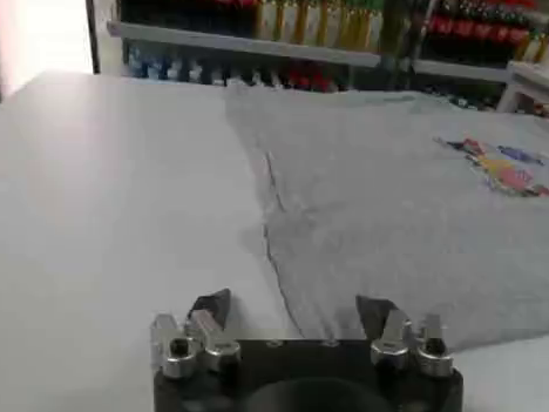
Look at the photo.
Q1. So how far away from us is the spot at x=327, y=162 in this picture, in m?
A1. 0.351 m.

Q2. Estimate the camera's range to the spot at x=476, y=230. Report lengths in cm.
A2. 29.8 cm.

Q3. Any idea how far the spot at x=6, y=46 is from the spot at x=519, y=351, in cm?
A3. 217.7 cm.

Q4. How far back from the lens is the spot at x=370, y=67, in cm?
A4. 136.9 cm.

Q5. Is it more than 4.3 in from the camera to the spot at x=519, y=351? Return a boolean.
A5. True

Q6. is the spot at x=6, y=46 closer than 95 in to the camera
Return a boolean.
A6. True

